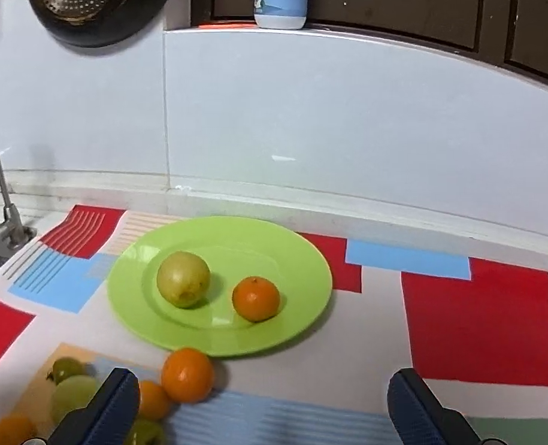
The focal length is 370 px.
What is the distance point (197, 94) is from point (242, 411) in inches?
13.43

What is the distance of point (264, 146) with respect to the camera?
1.407 ft

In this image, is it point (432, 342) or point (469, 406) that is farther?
point (432, 342)

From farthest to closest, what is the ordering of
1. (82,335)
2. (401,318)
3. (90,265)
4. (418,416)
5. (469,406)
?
(90,265)
(401,318)
(82,335)
(469,406)
(418,416)

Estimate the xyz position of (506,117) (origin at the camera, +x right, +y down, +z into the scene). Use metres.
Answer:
(0.265, -0.129, 0.353)

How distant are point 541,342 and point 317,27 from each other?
445 mm

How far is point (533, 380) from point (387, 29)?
0.421 m

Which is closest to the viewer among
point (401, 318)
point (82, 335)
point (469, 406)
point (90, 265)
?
point (469, 406)

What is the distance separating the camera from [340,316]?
339mm

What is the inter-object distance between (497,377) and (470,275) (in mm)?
149

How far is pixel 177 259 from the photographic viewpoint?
32.1 cm

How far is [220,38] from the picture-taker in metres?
0.375

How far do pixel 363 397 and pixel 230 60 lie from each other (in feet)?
1.186

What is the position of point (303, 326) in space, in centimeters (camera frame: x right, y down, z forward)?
(2.5, 8.6, 29.7)

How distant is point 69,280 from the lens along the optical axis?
35.8 cm

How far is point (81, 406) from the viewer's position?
0.599 ft

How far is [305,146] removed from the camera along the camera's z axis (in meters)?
0.420

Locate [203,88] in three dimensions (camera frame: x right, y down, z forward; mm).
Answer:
(-81, -157, 407)

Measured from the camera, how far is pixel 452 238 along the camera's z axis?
1.370ft

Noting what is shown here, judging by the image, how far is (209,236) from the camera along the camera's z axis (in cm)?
42.5

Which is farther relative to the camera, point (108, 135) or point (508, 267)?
point (108, 135)

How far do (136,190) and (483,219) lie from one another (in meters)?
0.452

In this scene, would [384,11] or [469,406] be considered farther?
[384,11]
